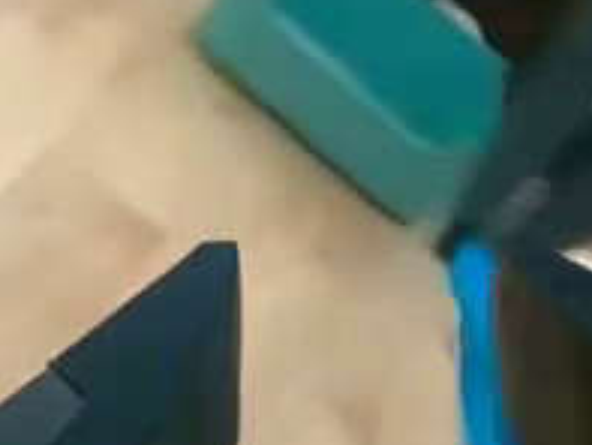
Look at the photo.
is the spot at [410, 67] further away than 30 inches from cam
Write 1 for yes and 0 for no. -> 0
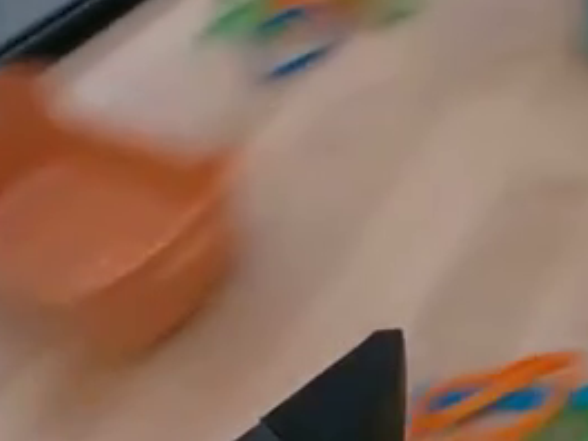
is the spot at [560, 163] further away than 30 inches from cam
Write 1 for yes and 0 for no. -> 0
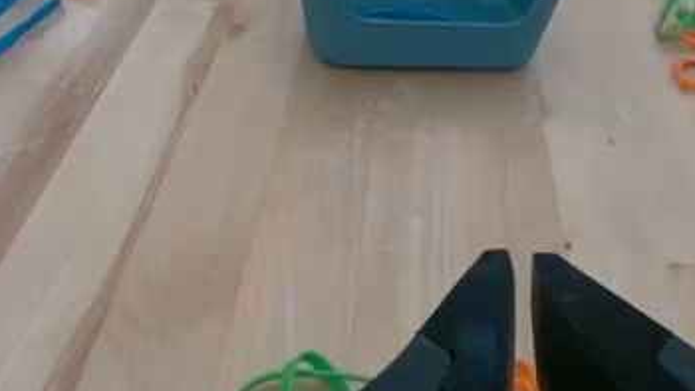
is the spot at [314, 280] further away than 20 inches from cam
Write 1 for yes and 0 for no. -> 0
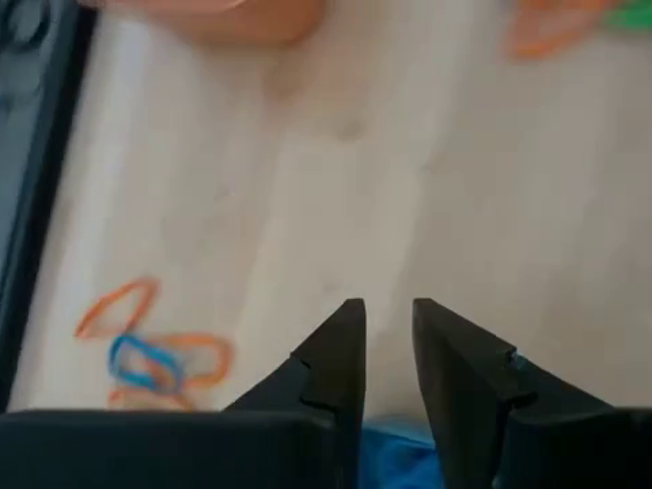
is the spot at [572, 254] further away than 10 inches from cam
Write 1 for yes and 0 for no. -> 0
